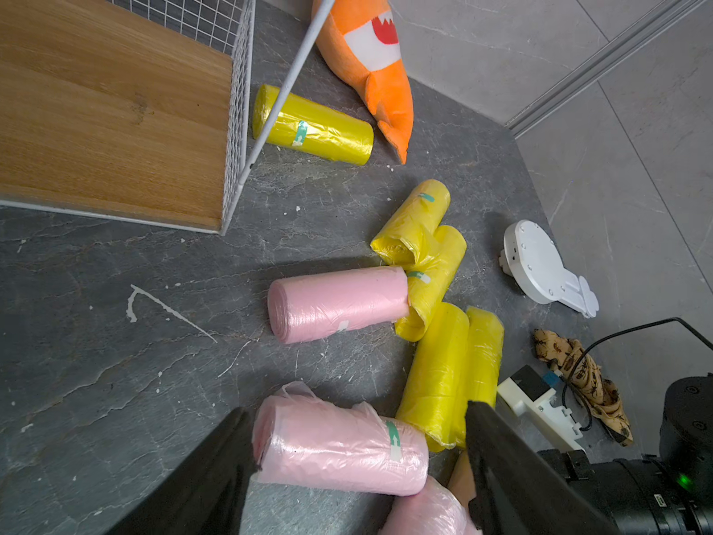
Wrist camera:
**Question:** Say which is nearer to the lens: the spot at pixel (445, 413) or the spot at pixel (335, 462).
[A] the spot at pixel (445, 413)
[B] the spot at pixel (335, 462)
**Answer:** B

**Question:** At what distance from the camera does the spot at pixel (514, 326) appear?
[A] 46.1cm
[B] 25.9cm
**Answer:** A

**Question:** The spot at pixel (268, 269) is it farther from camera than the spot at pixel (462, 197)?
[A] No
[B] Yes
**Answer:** A

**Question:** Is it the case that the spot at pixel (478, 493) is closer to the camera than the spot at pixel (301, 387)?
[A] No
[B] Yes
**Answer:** B

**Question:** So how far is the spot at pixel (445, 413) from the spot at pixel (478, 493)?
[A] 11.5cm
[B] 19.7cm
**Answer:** B

